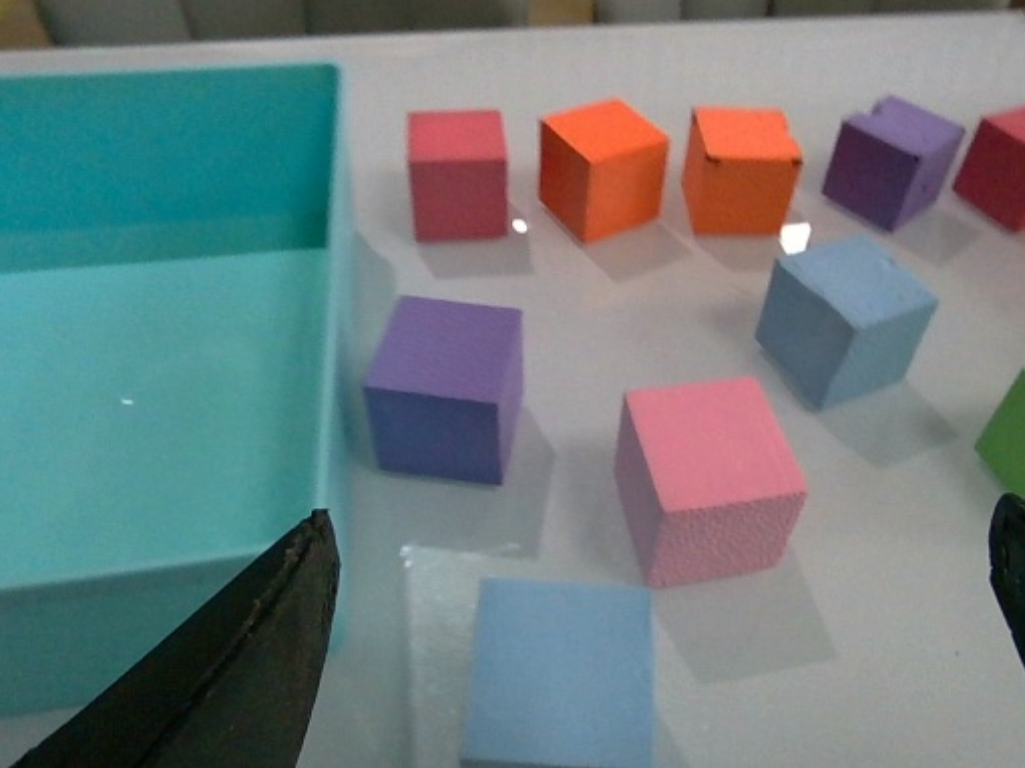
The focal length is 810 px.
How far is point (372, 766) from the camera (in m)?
0.29
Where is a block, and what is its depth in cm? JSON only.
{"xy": [710, 475], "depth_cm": 30.9}
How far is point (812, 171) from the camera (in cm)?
58.7
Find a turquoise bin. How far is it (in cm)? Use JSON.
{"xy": [141, 278], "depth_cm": 46.8}
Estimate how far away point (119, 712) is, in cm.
6.7
